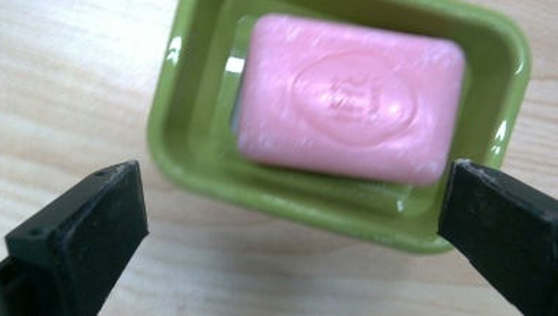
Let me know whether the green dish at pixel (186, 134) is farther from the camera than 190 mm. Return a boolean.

false

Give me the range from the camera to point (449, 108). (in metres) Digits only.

0.109

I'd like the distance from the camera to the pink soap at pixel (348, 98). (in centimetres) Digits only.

10.6

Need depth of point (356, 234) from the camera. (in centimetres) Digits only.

11.0

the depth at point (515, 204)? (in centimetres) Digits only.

6.7

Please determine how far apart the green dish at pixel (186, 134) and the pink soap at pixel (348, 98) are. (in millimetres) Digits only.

67

